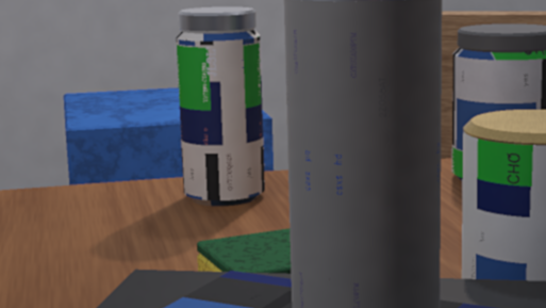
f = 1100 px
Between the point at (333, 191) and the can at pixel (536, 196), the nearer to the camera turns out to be the point at (333, 191).
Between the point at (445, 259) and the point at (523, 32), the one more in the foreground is the point at (445, 259).
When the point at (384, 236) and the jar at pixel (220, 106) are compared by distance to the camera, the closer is the point at (384, 236).
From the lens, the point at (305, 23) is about thirty-six centimetres away.
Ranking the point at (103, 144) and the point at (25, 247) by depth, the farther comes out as the point at (103, 144).
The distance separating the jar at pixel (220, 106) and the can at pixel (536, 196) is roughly thirty-four centimetres.
